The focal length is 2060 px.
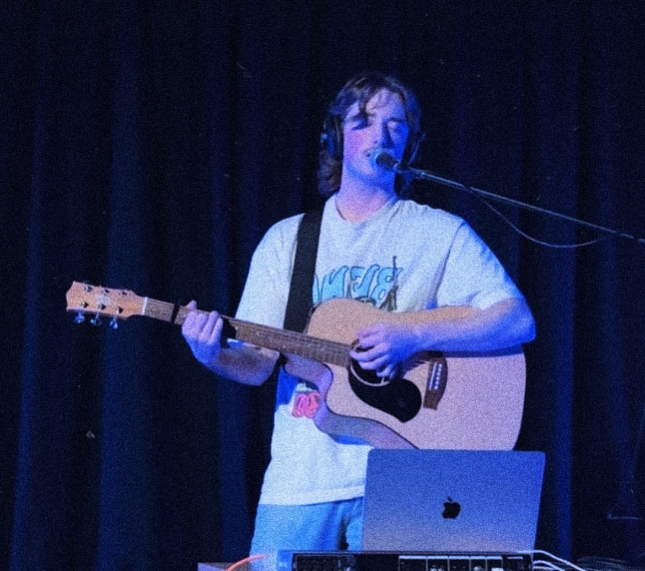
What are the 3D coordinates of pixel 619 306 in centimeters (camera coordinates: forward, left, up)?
(801, -115, -8)

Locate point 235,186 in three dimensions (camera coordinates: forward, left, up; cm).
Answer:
(721, 30, 35)

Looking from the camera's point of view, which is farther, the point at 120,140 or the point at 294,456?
the point at 120,140

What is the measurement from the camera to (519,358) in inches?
242

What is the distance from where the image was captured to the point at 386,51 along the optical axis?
304 inches

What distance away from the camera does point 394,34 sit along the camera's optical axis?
7.71m

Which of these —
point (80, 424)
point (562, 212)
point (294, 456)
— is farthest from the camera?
point (562, 212)

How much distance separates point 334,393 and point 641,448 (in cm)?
252

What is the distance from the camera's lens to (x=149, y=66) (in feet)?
22.9

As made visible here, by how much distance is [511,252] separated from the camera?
25.3 ft

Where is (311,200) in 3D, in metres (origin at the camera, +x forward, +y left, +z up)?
(7.46, 0.04, 0.31)

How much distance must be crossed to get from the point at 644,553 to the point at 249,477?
57.6 inches

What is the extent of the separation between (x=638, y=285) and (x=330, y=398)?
273cm

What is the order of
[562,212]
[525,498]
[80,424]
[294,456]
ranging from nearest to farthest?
[525,498]
[294,456]
[80,424]
[562,212]

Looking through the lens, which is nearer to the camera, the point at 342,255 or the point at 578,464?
the point at 342,255

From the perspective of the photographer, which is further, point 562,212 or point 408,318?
point 562,212

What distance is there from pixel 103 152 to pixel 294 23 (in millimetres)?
965

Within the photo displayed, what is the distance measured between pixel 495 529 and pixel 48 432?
254 cm

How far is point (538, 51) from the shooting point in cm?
804

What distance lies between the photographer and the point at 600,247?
8023 mm

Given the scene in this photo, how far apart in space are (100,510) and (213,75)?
1548 mm

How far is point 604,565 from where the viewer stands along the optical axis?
17.8 ft

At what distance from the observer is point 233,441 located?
6.80 metres
